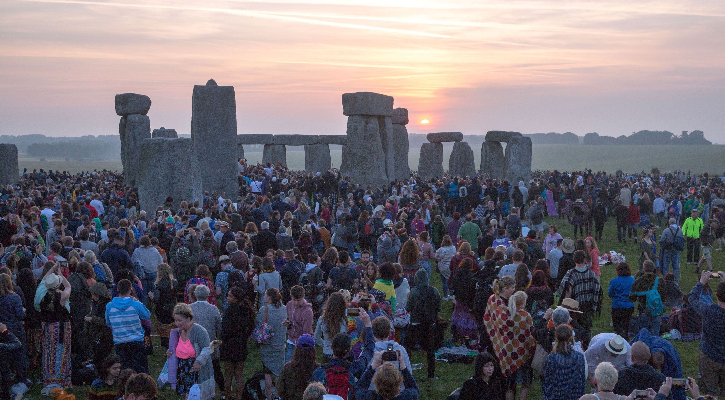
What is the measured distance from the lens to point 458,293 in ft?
27.1

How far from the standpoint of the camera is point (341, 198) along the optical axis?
19422 millimetres

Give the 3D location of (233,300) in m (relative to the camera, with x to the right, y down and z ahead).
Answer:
(-1.41, 1.09, 6.50)

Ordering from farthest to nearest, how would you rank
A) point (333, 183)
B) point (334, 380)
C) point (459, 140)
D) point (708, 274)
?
point (459, 140) → point (333, 183) → point (708, 274) → point (334, 380)

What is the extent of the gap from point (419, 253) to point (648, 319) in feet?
11.5

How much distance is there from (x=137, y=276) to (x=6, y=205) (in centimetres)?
755

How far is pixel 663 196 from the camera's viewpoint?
2184cm

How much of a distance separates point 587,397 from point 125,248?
7900 mm

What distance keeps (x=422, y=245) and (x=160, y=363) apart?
4.52 meters

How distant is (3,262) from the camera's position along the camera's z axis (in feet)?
29.5

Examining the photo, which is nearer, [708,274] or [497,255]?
[708,274]

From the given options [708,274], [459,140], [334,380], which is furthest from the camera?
[459,140]

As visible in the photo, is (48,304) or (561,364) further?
(48,304)

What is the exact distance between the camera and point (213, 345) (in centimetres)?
602

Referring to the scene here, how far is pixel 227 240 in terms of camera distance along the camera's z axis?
1036 cm

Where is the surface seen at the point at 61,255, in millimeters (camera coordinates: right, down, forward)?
(-4634, 846, 9156)

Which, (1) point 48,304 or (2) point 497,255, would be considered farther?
(2) point 497,255

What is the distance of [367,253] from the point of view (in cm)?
850

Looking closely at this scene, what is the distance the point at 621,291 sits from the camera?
792 centimetres

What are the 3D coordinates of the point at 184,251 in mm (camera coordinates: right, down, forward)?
(-2719, 789, 9086)

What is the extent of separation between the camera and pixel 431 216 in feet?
49.5

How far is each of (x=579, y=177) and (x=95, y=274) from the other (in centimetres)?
1960

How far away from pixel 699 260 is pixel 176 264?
12.5 metres
